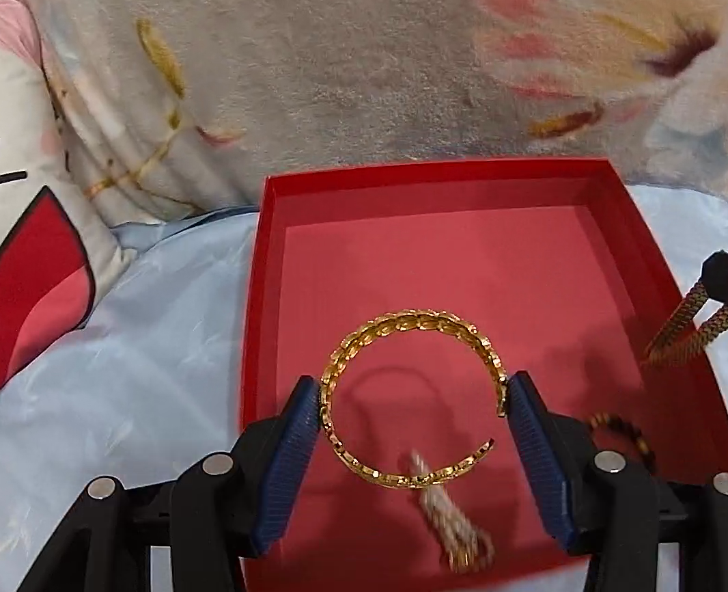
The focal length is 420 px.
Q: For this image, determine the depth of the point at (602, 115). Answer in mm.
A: Its depth is about 235 millimeters.
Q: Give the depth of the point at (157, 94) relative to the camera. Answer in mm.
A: Approximately 272 millimeters.
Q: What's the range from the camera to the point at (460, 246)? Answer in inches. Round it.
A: Somewhere near 11 inches.
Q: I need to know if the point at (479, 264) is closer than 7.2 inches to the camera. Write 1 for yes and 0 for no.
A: 0
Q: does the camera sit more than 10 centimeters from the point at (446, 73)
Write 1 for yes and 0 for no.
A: 1
